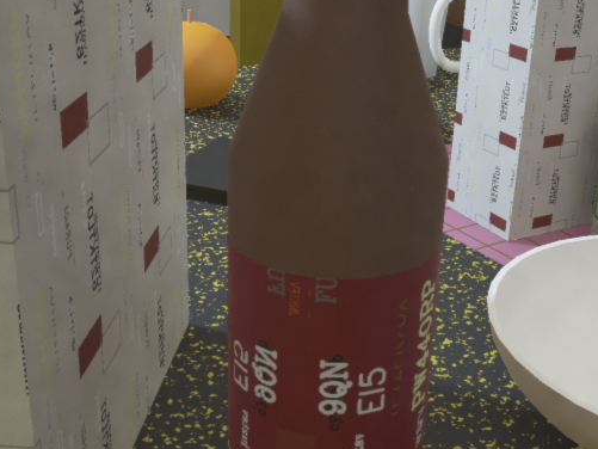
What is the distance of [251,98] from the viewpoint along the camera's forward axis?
0.237 meters

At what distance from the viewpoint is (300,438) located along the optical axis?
251 mm

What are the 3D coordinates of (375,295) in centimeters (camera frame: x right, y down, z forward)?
(2.0, 1.8, 23.4)

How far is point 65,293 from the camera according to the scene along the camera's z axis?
0.874ft

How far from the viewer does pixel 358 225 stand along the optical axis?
225 millimetres

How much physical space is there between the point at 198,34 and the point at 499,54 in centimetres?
29.7

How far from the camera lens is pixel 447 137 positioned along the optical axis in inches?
28.31

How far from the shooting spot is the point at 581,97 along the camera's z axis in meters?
0.519

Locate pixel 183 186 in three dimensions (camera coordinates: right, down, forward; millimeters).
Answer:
(-50, -16, 407)

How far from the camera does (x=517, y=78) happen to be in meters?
0.503

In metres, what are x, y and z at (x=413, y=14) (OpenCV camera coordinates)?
(0.108, -0.199, 0.861)

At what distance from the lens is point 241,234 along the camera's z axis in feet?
0.790

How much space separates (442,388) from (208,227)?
203 millimetres

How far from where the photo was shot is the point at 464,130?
553 mm
